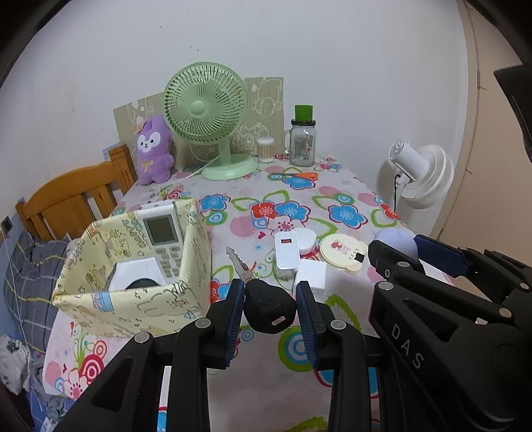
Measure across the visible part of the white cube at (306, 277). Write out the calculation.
Physical size ≈ 3.8 cm
Opposite edges: (295, 276), (325, 281)
Size in pixels = √((325 - 295)² + (281 - 276)²) = 30 px
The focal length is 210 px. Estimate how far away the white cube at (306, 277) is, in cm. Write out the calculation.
Depth = focal length × physical size / size in pixels = 210 × 3.8 / 30 = 26.6 cm
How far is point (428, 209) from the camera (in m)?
1.00
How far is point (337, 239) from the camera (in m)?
0.32
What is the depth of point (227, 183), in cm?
52.4
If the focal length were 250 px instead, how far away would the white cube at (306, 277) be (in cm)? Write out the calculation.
Depth = focal length × physical size / size in pixels = 250 × 3.8 / 30 = 31.7 cm
